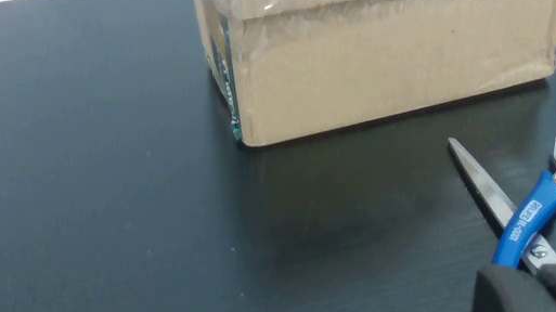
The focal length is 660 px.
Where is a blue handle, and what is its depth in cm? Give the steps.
Location: (544, 200)
Edges: (515, 213), (539, 231)
Span in the image = √((539 − 515)² + (231 − 213)²) = 30 px
Physical span ≈ 1.3 cm
Depth = focal length × physical span ÷ span in the image = 660 × 1.3 ÷ 30 = 28.6 cm
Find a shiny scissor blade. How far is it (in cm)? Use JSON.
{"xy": [499, 204], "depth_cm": 31.4}
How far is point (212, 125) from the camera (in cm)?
38.4
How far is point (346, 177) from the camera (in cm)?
34.2
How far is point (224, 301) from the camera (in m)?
0.28
